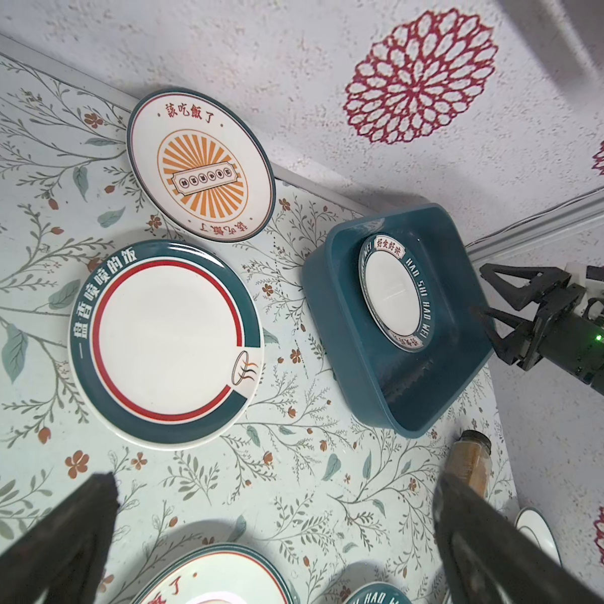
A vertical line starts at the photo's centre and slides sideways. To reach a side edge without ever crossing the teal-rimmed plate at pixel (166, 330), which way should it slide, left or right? right
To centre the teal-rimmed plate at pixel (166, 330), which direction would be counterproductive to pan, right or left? right
